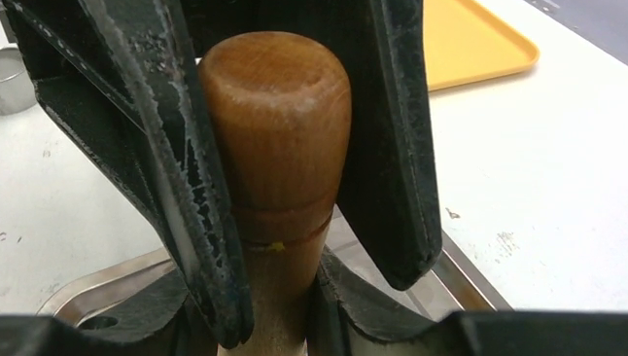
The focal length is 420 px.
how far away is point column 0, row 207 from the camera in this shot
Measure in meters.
approximately 0.290 m

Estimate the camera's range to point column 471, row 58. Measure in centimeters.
approximately 45.4 cm

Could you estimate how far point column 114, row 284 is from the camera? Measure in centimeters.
approximately 25.4 cm

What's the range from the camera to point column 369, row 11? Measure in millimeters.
approximately 70 mm

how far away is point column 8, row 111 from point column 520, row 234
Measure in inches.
approximately 17.2 in

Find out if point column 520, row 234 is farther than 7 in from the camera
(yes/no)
yes

